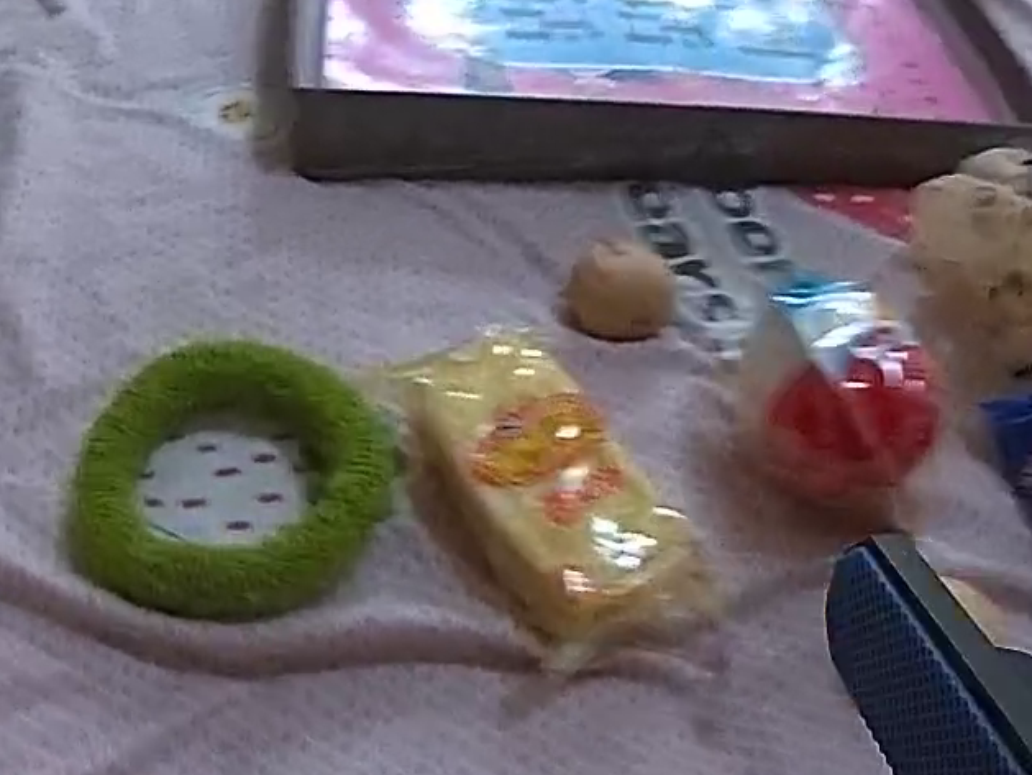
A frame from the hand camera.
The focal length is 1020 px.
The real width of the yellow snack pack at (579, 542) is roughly 41 millimetres.
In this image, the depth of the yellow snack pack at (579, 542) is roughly 222 millimetres.
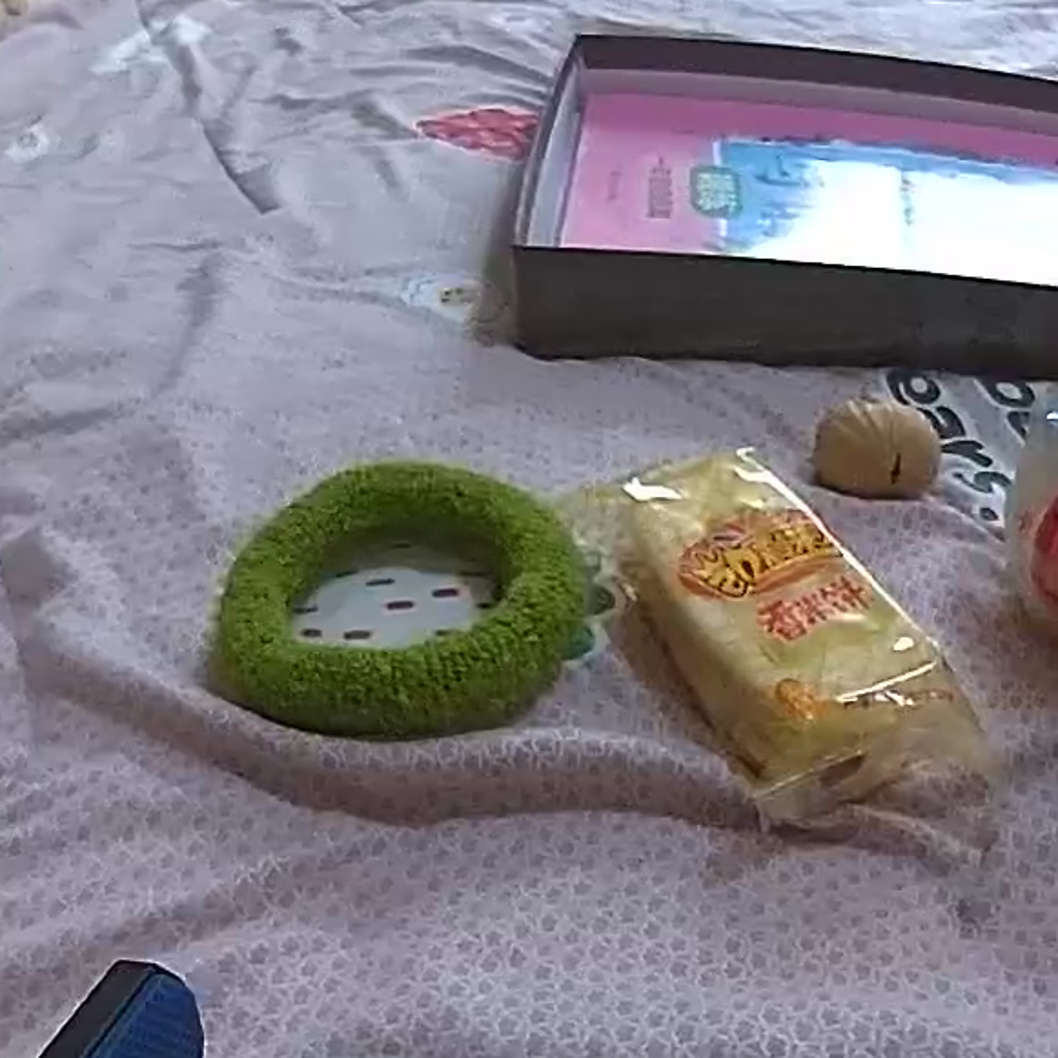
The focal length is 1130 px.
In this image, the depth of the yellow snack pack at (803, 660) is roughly 209 millimetres.
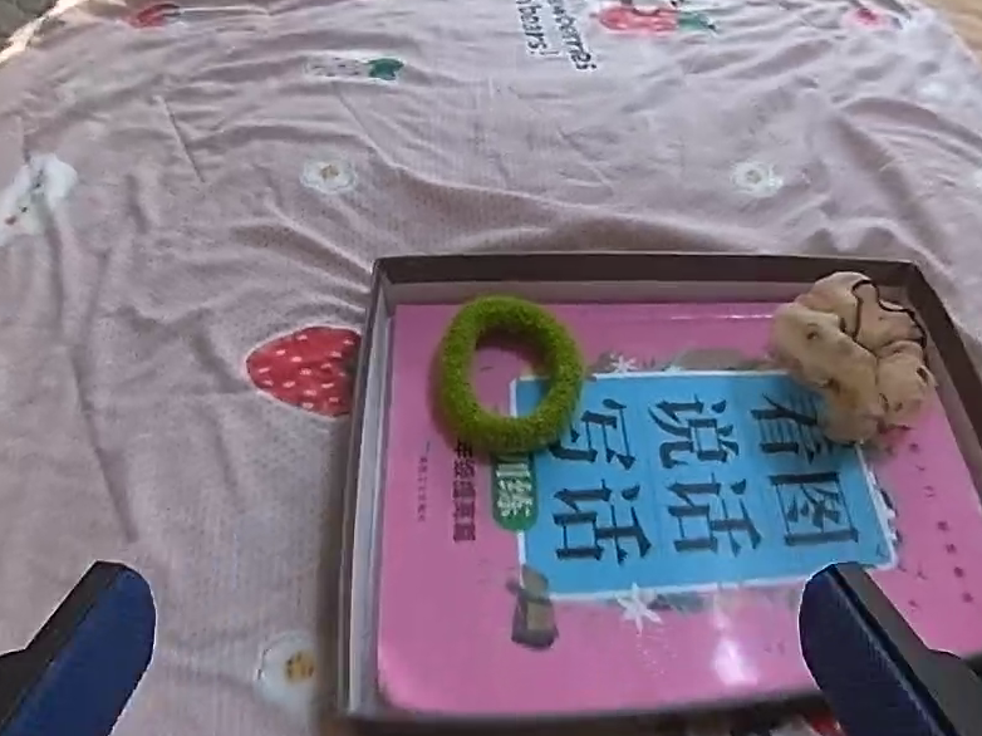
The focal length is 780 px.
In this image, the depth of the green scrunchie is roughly 376 millimetres.
